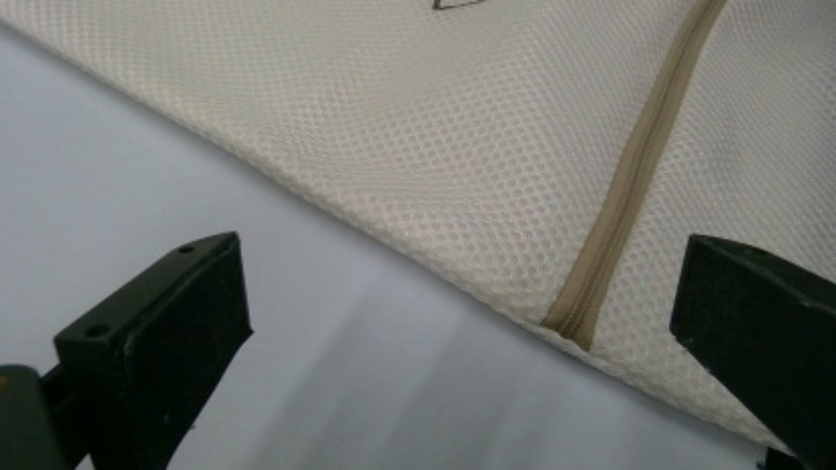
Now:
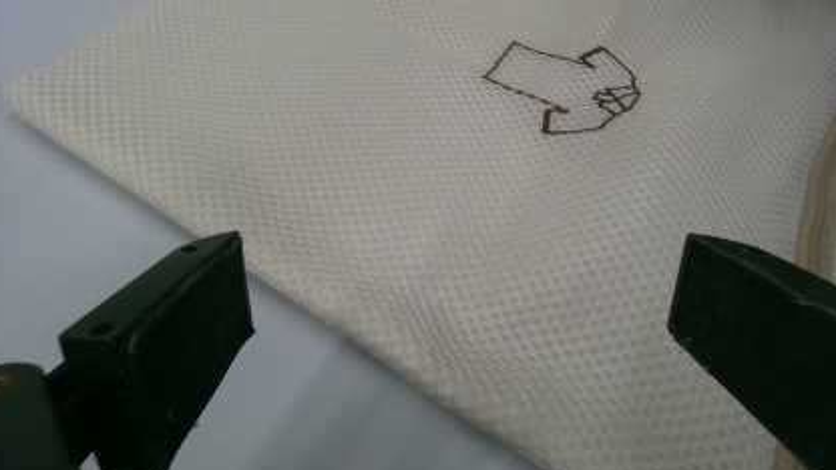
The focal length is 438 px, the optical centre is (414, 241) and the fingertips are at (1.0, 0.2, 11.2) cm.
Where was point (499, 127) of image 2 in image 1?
[394, 2]
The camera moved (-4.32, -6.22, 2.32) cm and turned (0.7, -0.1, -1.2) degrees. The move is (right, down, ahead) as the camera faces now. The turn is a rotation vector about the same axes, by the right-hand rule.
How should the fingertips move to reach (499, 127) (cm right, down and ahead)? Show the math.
Match in image 1: (394, 2)
Lens distortion: small
Corrected for the turn = (394, 2) rotated by (-0.7, 0.1, 1.2) degrees = (400, 9)
Shift in y = 9 - 127 = -118 px
Pixels from centre = 9 - 241 = -232 px
Depth = (focal length * move down - pixels from centre * move ahead) / shift = (438 * (-6.22) - (-232) * 2.32) / (-118) = (-2724.36 - (-538.24)) / (-118) = -2186.12 / (-118) = 18.5 cm
Right of the camera = (x - centre x) * depth / focal length = (499 - 414) * 18.5 / 438 = 3.6 cm
Down from the camera = (y - centre y) * depth / focal length = (127 - 241) * 18.5 / 438 = -4.8 cm
From the fingertips = (right, down, depth) - fingertips = (3.6, -4.8, 18.5) - (1.0, 0.2, 11.2) = (2.6, -5.0, 7.3) cm
Between the fingers? no
